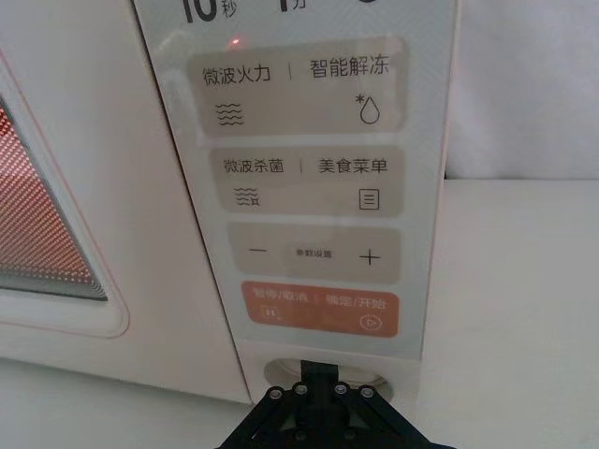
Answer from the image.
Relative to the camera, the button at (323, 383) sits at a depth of 14.4 cm.
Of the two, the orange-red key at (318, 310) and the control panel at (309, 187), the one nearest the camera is the control panel.
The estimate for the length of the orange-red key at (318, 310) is 5.8 cm.
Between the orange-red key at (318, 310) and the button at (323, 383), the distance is 3.1 cm.
